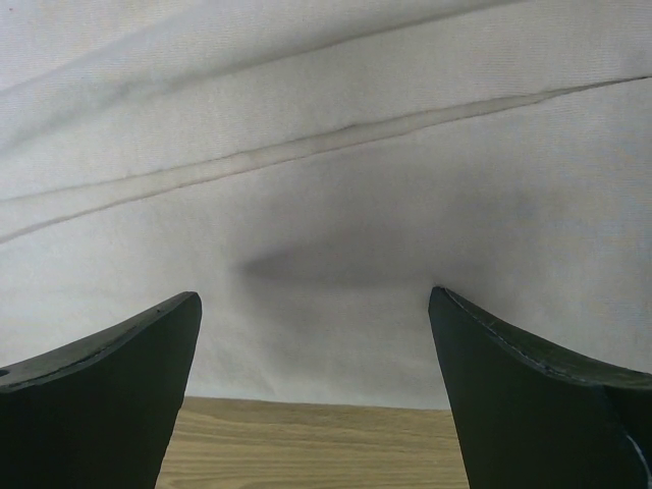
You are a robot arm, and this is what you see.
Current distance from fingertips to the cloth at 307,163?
5.0 centimeters.
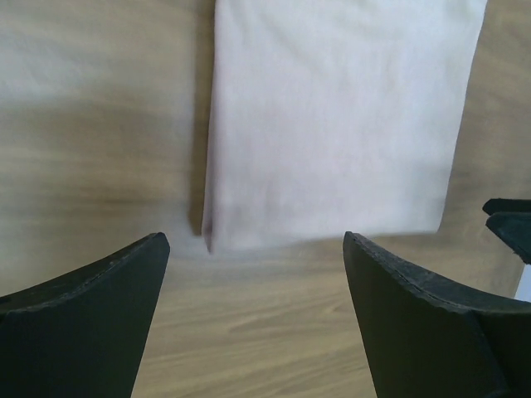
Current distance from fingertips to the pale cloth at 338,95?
13.7 centimeters.
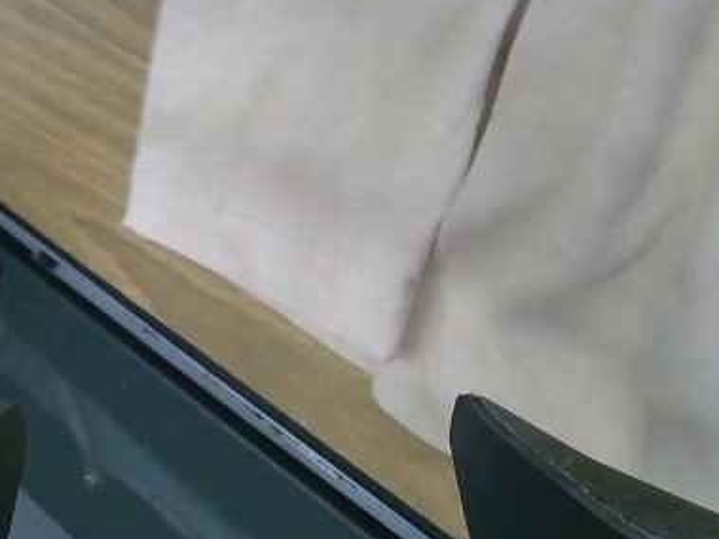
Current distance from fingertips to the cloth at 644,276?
10.8 centimeters.
